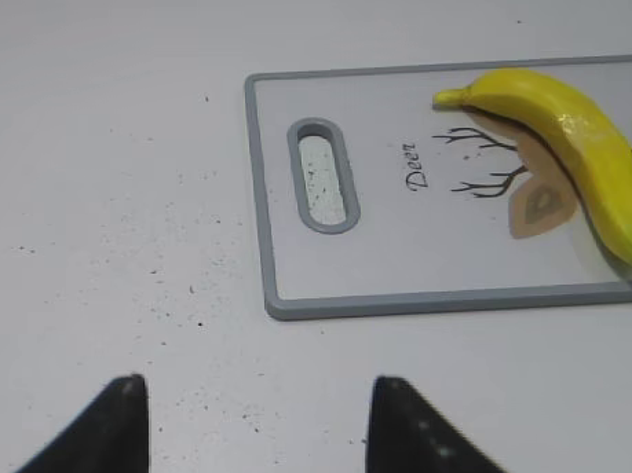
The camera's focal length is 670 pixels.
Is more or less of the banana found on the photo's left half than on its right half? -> less
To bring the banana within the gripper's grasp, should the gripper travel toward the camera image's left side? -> no
